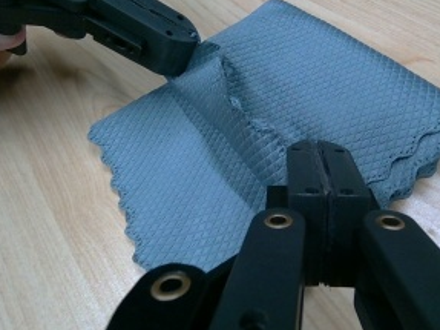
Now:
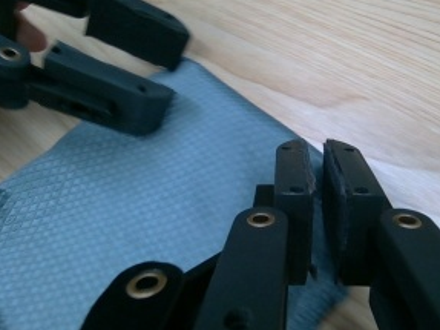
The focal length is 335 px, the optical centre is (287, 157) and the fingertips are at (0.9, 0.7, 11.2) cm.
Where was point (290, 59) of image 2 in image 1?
[369, 27]
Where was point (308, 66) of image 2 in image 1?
[384, 34]
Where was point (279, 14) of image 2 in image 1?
out of view
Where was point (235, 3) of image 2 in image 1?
out of view
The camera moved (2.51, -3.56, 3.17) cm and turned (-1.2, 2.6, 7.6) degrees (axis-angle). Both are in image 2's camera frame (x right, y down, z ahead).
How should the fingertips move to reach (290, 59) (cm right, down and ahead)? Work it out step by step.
Match in image 1: (369, 27)
Lens distortion: small
Corrected for the turn = (369, 27) rotated by (1.2, -2.6, -7.6) degrees = (335, 11)
Shift in y = 11 - 59 = -48 px
Pixels from centre = 11 - 157 = -146 px
Depth = (focal length * move down - pixels from centre * move ahead) / shift = (335 * (-3.56) - (-146) * 3.17) / (-48) = (-1192.6 - (-462.82)) / (-48) = -729.78 / (-48) = 15.2 cm
Right of the camera = (x - centre x) * depth / focal length = (290 - 287) * 15.2 / 335 = 0.1 cm
Down from the camera = (y - centre y) * depth / focal length = (59 - 157) * 15.2 / 335 = -4.4 cm
From the fingertips = (right, down, depth) - fingertips = (0.1, -4.4, 15.2) - (0.9, 0.7, 11.2) = (-0.8, -5.1, 4.0) cm
Between the fingers? no
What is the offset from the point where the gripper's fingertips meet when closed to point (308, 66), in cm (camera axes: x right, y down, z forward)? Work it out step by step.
Match in image 1: (384, 34)
Lens distortion: small
Corrected for the turn = (384, 34) rotated by (1.2, -2.6, -7.6) degrees = (351, 17)
Shift in y = 17 - 66 = -49 px
Pixels from centre = 17 - 157 = -140 px
Depth = (focal length * move down - pixels from centre * move ahead) / shift = (335 * (-3.56) - (-140) * 3.17) / (-49) = (-1192.6 - (-443.8)) / (-49) = -748.8 / (-49) = 15.3 cm
Right of the camera = (x - centre x) * depth / focal length = (308 - 287) * 15.3 / 335 = 1.0 cm
Down from the camera = (y - centre y) * depth / focal length = (66 - 157) * 15.3 / 335 = -4.2 cm
From the fingertips = (right, down, depth) - fingertips = (1.0, -4.2, 15.3) - (0.9, 0.7, 11.2) = (0.1, -4.9, 4.1) cm
Between the fingers? no
